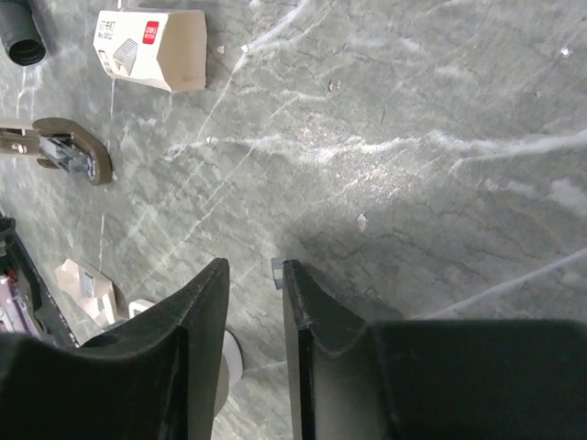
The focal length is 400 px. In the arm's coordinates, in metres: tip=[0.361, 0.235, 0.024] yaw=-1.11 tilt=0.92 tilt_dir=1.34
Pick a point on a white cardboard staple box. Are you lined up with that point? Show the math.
White cardboard staple box: at (149, 40)
Spot straight below the gripper: (280, 257)
Offset right in the image ≈ -0.046 m
Offset up in the image ≈ 0.081 m
Image right, in the arm's axes = (cos(yaw), sin(yaw)) = (cos(-1.11), sin(-1.11)) = (0.445, -0.896)
Image up, in the arm's axes = (-sin(yaw), cos(yaw)) = (0.896, 0.445)
Move = offset right × image right + offset up × image up = -0.046 × (0.445, -0.896) + 0.081 × (0.896, 0.445) = (0.052, 0.077) m
Goal = tip + move = (0.361, 0.235) + (0.052, 0.077) = (0.413, 0.312) m
Length of the move = √(0.052² + 0.077²) = 0.093 m
Lined up (within 0.02 m)? 0.093 ≥ 0.02, so no
